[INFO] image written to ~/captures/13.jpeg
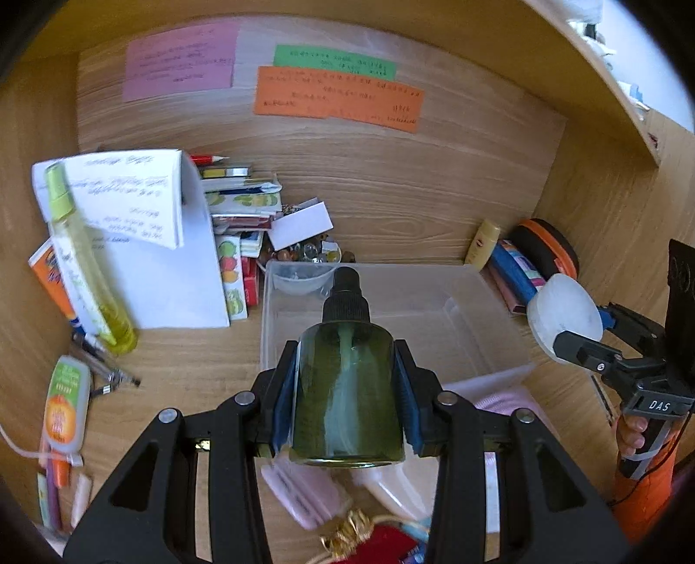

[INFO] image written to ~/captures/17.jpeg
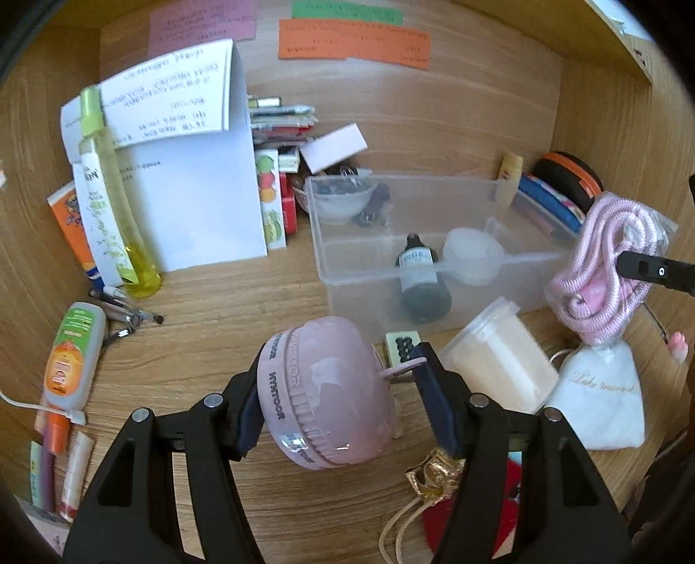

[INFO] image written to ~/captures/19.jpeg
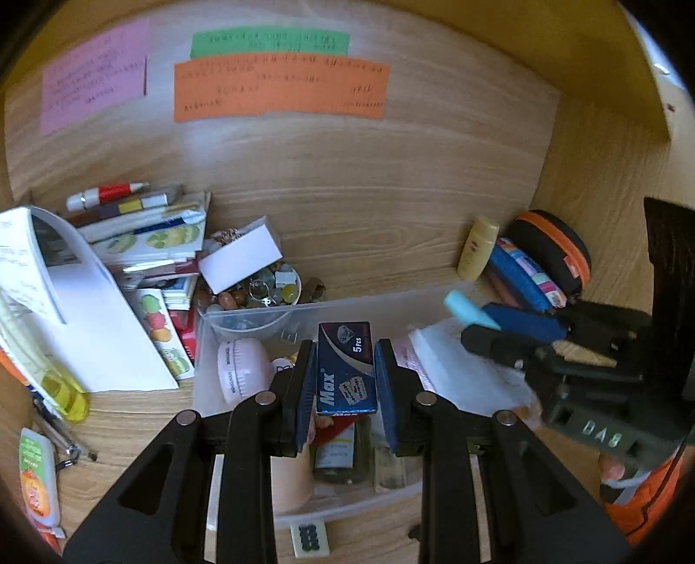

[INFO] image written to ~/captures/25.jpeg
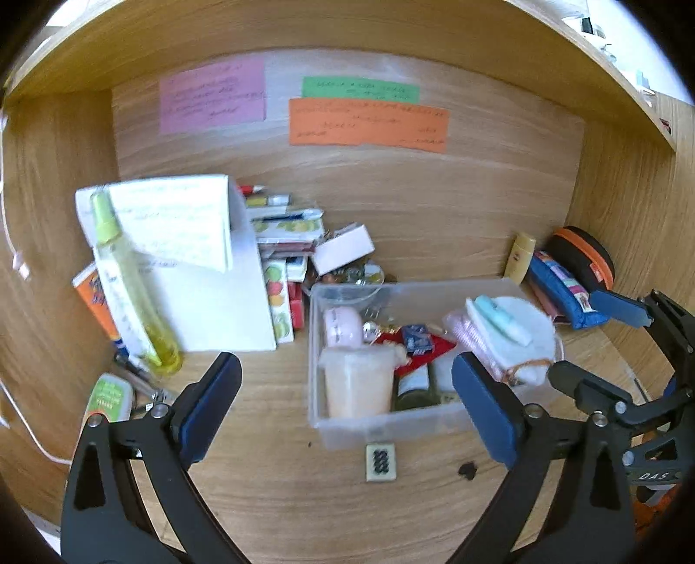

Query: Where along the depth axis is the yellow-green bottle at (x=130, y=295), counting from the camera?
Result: 0.197 metres
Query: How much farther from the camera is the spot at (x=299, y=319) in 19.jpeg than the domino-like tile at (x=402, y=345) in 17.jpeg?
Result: 0.046 metres
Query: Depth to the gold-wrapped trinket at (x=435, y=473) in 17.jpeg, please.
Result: 0.100 metres
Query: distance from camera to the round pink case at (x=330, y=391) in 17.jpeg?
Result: 0.082 metres
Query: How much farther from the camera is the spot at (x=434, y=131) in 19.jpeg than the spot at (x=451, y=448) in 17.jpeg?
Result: 0.200 metres
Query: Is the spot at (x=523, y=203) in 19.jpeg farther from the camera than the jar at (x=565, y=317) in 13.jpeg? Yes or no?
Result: yes
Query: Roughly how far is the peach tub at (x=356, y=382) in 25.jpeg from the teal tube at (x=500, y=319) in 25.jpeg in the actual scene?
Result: 0.148 metres
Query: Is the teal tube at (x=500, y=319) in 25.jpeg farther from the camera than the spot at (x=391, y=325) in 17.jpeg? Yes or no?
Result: yes
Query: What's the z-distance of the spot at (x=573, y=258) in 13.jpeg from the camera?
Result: 0.332 metres
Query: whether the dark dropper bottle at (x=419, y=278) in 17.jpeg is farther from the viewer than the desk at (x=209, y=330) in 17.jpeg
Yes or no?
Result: no
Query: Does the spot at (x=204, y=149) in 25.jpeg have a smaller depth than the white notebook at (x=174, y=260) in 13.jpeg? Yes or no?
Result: no
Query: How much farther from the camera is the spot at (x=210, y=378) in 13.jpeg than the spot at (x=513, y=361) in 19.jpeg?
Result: 0.124 metres
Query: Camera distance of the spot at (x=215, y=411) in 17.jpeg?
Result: 0.070 metres
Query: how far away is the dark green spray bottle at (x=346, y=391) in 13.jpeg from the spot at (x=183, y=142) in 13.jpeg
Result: 0.331 metres
